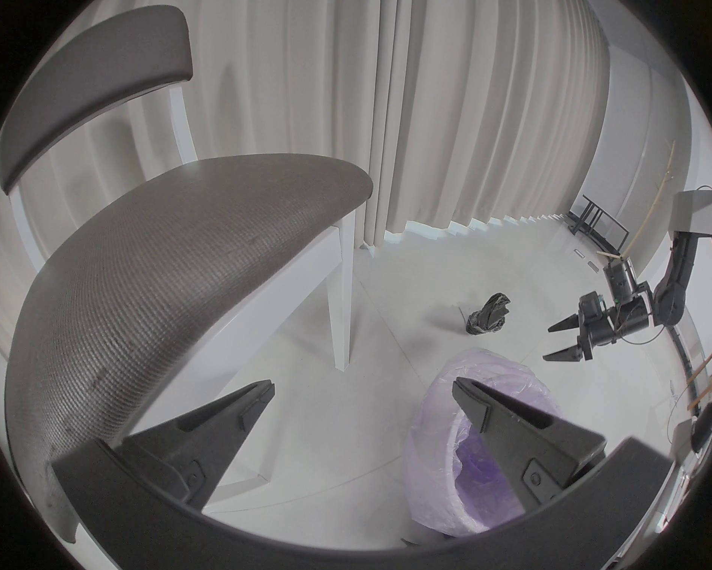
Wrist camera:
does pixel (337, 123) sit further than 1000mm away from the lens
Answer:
No.
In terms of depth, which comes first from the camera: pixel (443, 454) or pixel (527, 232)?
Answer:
Pixel (443, 454).
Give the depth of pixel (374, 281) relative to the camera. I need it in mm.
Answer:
691mm.
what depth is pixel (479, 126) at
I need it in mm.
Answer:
574mm.
